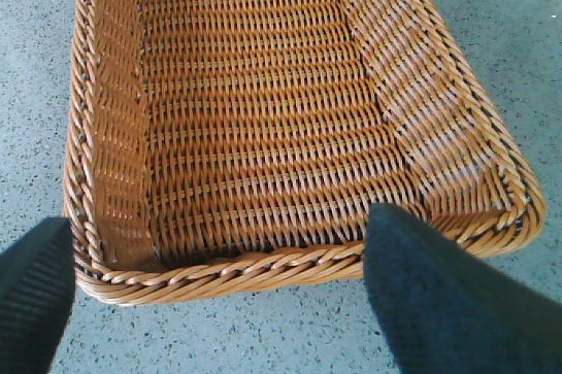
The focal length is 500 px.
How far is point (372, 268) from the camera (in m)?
0.11
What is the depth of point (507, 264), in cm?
30.4
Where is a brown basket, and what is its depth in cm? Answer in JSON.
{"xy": [274, 81], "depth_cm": 37.0}
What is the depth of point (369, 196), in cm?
31.1
